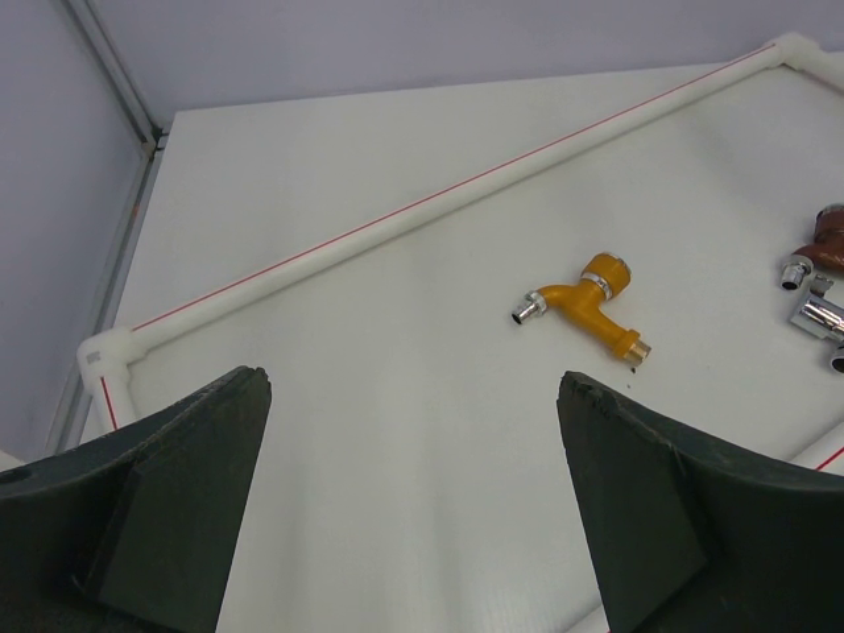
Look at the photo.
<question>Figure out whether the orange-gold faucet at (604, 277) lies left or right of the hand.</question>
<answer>right</answer>
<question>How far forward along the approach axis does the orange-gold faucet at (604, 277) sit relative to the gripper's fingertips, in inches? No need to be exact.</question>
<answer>9</answer>
